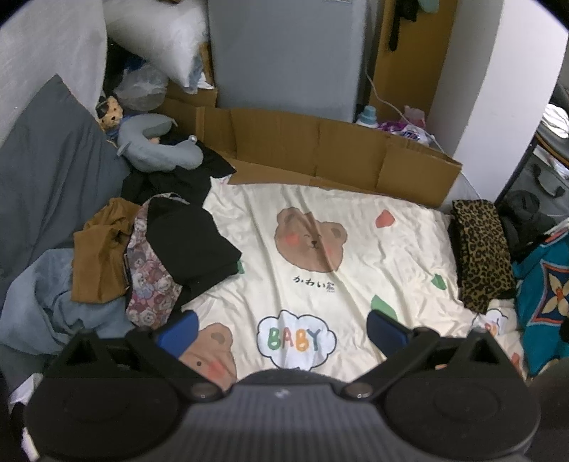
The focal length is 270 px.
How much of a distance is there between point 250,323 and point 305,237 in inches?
10.75

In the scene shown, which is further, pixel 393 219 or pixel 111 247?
pixel 393 219

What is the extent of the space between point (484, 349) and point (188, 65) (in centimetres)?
86.6

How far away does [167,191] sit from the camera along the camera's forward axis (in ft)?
2.205

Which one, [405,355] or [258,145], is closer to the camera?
[405,355]

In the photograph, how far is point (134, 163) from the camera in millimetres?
630

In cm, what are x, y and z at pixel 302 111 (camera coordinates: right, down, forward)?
(5.5, -44.0, 73.9)

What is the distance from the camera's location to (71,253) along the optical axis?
1.570 ft

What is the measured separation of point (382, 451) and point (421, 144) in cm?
79.9

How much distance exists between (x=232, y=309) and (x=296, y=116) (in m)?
0.574

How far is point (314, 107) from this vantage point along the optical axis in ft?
2.355

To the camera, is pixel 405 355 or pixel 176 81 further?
pixel 176 81

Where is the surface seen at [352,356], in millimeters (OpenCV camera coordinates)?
(146, 224, 518)

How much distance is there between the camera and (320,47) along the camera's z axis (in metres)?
0.559

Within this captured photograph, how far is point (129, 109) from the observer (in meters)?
0.659

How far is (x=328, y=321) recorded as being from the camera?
22.46 inches

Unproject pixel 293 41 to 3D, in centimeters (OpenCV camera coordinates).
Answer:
(2.5, -58.6, 55.6)

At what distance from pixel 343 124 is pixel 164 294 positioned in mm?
645

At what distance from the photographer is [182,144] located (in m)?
0.745

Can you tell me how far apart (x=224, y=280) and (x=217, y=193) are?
0.286m

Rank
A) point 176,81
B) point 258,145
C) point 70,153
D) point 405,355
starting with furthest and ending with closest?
point 258,145 → point 176,81 → point 70,153 → point 405,355

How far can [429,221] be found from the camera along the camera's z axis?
0.733m

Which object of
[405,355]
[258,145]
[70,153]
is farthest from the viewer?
[258,145]
